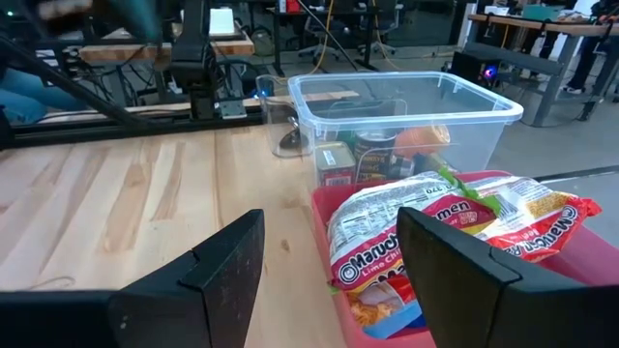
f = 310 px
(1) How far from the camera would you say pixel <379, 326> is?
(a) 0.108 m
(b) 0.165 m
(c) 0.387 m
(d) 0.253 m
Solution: (d) 0.253 m
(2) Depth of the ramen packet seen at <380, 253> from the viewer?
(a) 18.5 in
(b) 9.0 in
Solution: (b) 9.0 in
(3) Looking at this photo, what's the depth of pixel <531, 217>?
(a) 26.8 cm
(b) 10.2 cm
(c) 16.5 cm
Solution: (a) 26.8 cm
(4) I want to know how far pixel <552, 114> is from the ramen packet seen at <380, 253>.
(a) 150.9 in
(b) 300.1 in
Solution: (a) 150.9 in
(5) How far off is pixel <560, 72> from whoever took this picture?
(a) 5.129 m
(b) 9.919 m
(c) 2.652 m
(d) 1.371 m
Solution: (c) 2.652 m
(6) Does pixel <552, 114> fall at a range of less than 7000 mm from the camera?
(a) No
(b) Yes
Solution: (b) Yes
